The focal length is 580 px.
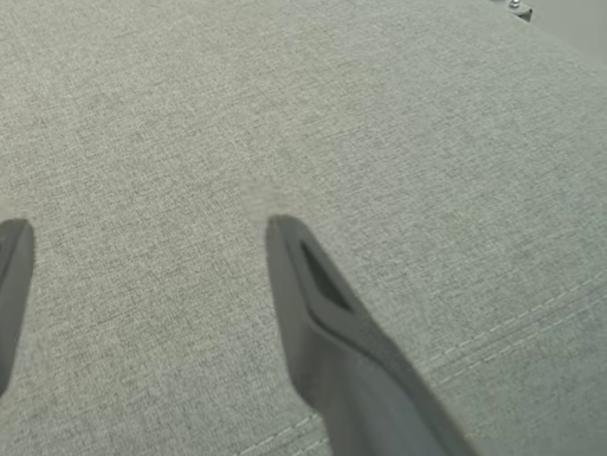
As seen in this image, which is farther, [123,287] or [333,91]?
[333,91]

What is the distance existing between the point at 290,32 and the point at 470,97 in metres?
0.09

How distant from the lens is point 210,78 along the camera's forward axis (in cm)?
27.9

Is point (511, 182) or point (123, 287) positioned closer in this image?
point (123, 287)

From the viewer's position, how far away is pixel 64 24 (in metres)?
0.30

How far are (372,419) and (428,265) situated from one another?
154 millimetres

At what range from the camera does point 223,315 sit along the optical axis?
0.20m

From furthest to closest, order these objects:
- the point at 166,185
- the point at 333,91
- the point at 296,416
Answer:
the point at 333,91
the point at 166,185
the point at 296,416

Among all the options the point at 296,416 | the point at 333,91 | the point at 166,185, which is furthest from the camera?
the point at 333,91

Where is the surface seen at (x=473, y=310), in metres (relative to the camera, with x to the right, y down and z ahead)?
(0.054, 0.027, 0.221)

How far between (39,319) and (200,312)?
0.179ft

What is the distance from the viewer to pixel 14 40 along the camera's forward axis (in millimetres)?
282

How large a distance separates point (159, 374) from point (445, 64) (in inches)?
8.49

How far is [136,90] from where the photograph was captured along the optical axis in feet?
0.87

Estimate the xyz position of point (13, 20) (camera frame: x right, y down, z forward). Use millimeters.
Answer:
(-160, -118, 296)

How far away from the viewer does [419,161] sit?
0.864ft

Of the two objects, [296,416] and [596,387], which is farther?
[596,387]

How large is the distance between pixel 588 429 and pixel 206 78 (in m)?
0.21

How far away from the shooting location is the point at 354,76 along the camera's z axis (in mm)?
297

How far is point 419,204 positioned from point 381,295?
1.90 inches

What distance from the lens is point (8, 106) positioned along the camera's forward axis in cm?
24.5

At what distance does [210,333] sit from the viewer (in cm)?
19.3

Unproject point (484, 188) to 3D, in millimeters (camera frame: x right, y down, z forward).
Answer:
(68, -16, 258)
